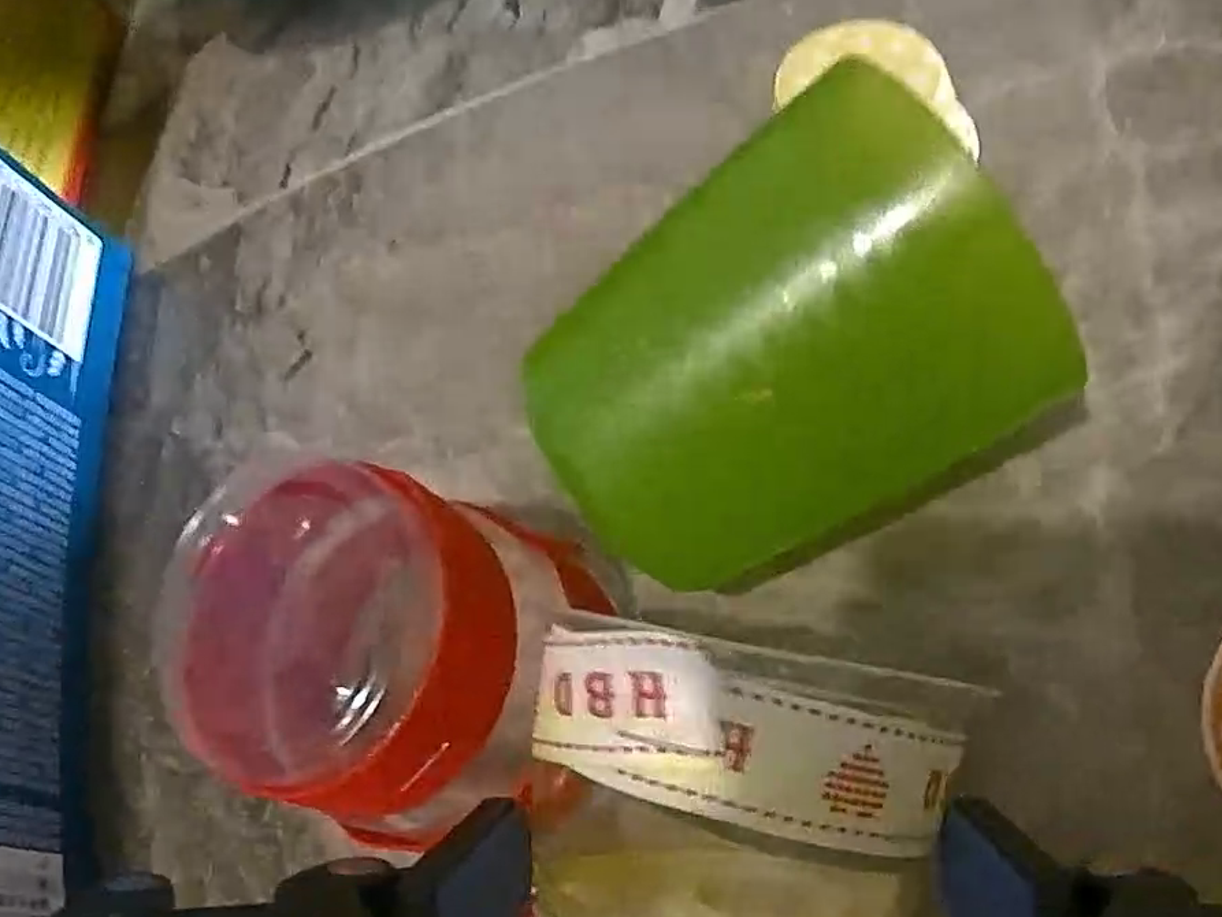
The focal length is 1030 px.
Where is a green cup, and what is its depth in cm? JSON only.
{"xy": [847, 316], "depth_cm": 14.8}
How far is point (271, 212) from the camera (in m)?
0.272
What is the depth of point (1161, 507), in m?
0.189
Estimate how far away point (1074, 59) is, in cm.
22.2
